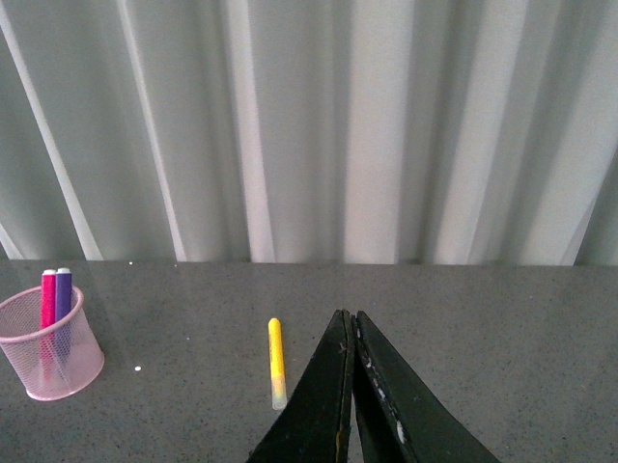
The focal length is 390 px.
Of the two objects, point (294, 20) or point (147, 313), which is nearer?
point (294, 20)

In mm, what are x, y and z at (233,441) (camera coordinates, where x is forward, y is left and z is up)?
(374, 75, -201)

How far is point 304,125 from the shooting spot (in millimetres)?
564

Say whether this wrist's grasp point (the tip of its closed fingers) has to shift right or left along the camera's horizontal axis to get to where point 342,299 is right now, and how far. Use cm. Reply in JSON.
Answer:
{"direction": "right", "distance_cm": 4.1}

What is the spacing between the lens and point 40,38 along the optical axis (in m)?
0.497

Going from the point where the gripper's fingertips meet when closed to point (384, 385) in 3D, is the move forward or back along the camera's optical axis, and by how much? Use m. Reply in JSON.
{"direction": "back", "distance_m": 0.030}

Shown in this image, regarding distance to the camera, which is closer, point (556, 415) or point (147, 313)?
point (556, 415)

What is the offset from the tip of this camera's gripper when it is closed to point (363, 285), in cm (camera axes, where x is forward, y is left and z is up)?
(49.8, -7.6, -5.5)

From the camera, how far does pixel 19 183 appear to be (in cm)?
62.9

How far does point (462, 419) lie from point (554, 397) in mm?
112

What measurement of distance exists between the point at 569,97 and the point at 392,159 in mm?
251

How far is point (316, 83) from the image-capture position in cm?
54.1

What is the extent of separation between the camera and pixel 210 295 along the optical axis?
584mm

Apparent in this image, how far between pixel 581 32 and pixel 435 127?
20.7 centimetres

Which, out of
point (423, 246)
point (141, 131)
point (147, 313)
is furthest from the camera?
point (423, 246)

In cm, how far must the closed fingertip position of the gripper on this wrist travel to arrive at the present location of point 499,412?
38.9

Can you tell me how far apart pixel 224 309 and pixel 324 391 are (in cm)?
50.7

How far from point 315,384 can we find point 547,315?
0.568m

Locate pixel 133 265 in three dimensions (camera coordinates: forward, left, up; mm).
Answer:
(664, 304, -51)

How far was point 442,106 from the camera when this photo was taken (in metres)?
0.565

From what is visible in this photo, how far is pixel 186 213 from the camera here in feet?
2.064

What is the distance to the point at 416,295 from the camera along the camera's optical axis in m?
0.574

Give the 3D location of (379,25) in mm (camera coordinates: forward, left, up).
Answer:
(482, -88, 266)

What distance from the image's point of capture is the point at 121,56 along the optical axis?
540 mm

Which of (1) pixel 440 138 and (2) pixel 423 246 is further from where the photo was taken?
(2) pixel 423 246

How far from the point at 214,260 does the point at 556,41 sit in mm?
615

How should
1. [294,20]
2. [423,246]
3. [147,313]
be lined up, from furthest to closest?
[423,246] → [147,313] → [294,20]
